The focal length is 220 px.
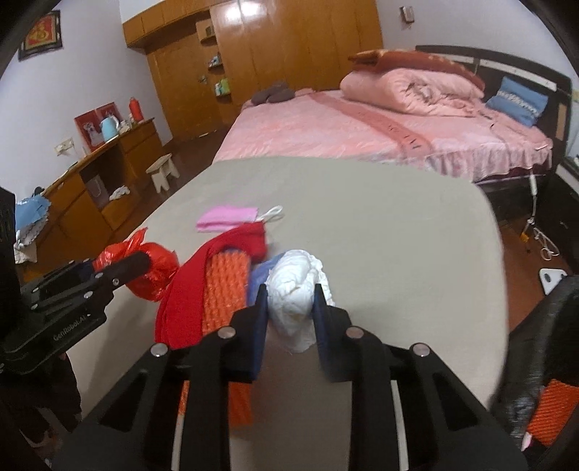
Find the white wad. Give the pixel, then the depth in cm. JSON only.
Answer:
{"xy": [297, 290], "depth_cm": 10.7}

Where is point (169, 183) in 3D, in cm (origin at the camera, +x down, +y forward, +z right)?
(-53.0, 190.9, -119.6)

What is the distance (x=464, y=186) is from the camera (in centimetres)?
26.8

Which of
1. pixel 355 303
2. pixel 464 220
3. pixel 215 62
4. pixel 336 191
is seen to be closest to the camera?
pixel 355 303

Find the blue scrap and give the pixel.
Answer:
(261, 275)

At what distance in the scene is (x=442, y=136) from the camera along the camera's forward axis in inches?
23.59

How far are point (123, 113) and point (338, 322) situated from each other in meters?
3.373

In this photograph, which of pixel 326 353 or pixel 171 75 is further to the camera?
pixel 171 75

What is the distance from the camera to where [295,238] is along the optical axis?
0.823 feet

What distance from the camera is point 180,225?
12.77 inches

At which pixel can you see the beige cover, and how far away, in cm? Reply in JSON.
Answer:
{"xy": [398, 236], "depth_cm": 22.4}

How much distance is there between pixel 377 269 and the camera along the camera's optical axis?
199 millimetres

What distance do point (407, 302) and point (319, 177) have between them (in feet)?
0.784

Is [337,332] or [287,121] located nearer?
[337,332]

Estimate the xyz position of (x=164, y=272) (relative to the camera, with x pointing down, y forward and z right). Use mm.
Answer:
(30, 164, -107)

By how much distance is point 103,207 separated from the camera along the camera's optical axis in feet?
3.885

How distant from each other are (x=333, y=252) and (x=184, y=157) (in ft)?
9.549

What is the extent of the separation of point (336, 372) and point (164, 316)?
0.129 metres

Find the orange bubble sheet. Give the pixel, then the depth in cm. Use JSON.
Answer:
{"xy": [224, 286], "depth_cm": 14.9}

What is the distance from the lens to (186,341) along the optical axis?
0.397 ft

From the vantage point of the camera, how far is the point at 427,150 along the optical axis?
0.576m
